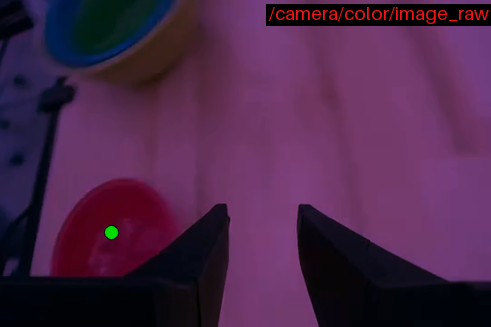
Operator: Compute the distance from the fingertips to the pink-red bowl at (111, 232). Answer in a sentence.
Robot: The gap from the gripper tips to the pink-red bowl at (111, 232) is around 19.9cm.
